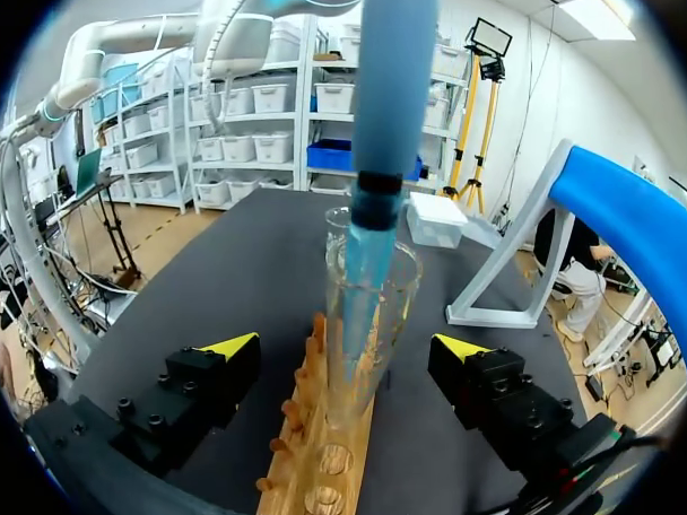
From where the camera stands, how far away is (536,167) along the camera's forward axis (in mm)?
1759

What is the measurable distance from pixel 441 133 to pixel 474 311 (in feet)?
5.169

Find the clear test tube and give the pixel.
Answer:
[388,316]

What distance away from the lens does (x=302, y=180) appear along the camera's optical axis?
181.2 centimetres

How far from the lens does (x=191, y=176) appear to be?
6.311 ft

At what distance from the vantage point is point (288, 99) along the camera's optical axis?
1.568 m

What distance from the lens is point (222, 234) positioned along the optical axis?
441mm

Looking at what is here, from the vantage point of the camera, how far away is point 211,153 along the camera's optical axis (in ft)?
6.023

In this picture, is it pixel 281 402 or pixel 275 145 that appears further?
pixel 275 145

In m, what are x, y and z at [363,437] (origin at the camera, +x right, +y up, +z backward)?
(0.011, -0.108, -0.112)

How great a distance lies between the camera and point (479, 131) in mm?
1716

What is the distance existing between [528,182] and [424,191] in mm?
1236

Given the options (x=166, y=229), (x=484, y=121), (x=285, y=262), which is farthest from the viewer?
(x=166, y=229)

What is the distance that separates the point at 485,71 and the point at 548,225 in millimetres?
1298

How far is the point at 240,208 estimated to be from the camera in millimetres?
542

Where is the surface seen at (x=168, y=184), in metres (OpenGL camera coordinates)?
(-2.123, 0.872, -2.225)

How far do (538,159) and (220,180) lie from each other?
333.2cm

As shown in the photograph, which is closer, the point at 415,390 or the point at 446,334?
the point at 415,390
